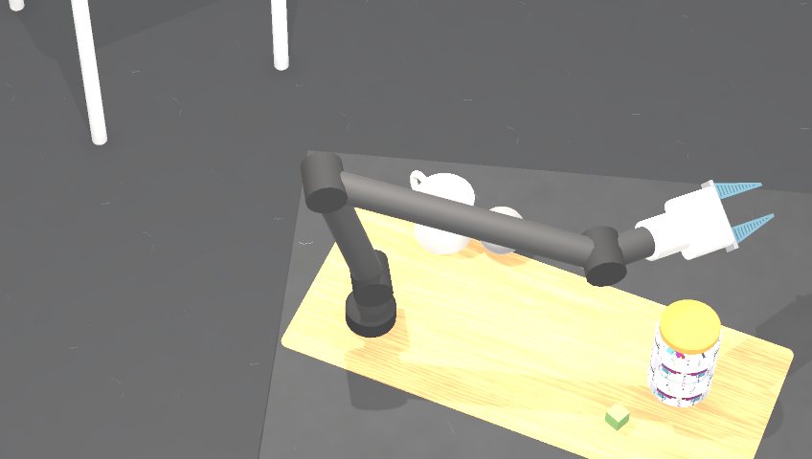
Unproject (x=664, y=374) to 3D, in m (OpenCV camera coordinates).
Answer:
(0.337, 0.189, 3.008)

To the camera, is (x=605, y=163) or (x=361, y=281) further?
(x=605, y=163)

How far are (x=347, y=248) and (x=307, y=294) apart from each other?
8.34 inches

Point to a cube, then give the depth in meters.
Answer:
(617, 416), 3.023 meters

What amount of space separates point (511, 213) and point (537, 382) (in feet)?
0.806

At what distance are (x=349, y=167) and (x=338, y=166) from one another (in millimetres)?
418

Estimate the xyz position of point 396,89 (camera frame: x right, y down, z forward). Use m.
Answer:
(-0.017, -0.265, 4.362)

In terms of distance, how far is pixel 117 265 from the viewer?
410.8 centimetres

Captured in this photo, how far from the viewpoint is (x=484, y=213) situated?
2.885 m

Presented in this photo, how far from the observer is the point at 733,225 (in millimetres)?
3242

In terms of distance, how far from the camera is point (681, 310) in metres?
2.983

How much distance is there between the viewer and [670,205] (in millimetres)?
2979

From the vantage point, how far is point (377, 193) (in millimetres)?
2868

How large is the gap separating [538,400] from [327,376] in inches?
11.13

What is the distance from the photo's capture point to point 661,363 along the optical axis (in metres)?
2.998

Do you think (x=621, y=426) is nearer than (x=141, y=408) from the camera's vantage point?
Yes

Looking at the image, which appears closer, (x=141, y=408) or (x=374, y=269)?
(x=374, y=269)

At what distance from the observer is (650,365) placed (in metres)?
3.041
